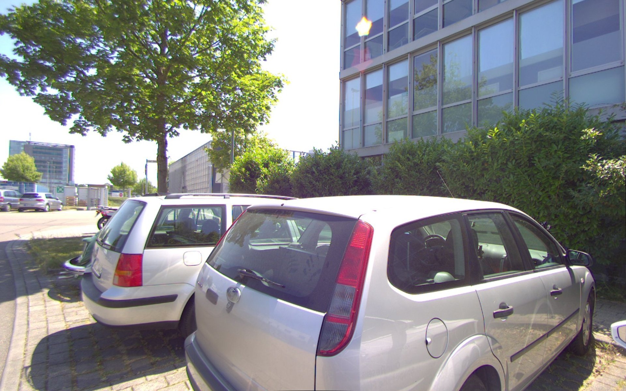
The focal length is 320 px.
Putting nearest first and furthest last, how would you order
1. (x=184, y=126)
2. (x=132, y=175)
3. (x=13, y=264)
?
(x=13, y=264) < (x=184, y=126) < (x=132, y=175)

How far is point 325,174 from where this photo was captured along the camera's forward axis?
977 cm

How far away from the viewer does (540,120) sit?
19.0ft

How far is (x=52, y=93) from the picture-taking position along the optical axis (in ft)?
29.9

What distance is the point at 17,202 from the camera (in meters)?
23.6

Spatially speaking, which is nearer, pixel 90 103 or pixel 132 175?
pixel 90 103

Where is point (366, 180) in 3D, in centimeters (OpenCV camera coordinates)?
(160, -54, 1008)

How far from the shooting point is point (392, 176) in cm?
872

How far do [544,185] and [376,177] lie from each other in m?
4.24

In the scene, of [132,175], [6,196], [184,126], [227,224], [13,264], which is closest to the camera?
[227,224]

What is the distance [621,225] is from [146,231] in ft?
20.8

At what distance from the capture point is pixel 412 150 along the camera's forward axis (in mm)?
8388

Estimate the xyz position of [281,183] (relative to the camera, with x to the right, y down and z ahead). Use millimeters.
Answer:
(-1244, -513, 11789)

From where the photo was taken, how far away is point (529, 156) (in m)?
5.64

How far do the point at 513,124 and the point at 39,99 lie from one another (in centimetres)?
1148

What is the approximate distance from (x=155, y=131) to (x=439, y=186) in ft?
24.6

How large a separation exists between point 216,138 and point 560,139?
17.2 meters

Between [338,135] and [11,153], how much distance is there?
81802mm

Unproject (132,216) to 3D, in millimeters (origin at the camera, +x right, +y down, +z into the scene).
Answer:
(-1662, 162, 2917)

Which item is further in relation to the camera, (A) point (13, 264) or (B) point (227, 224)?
(A) point (13, 264)

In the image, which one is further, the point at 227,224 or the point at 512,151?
the point at 512,151

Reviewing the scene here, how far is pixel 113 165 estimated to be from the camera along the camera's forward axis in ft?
245

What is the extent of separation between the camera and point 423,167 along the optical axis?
799cm
